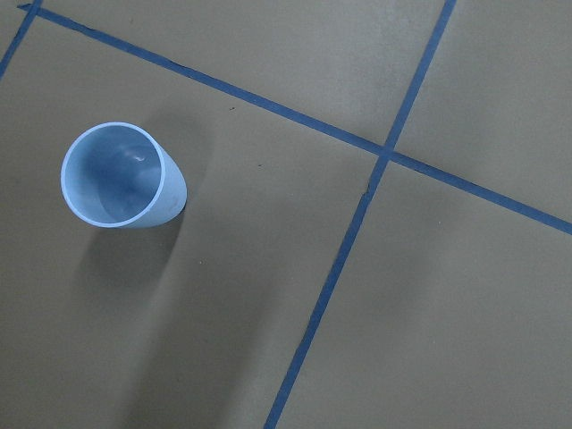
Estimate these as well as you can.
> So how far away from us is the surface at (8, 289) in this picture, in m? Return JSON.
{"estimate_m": 0.403}
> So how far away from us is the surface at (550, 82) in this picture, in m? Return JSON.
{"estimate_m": 0.407}
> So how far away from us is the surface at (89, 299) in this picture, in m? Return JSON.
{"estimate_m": 0.399}
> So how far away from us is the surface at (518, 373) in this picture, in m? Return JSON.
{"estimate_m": 0.379}
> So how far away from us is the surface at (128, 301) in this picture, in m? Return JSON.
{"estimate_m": 0.398}
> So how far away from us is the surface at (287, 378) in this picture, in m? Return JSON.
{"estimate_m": 0.385}
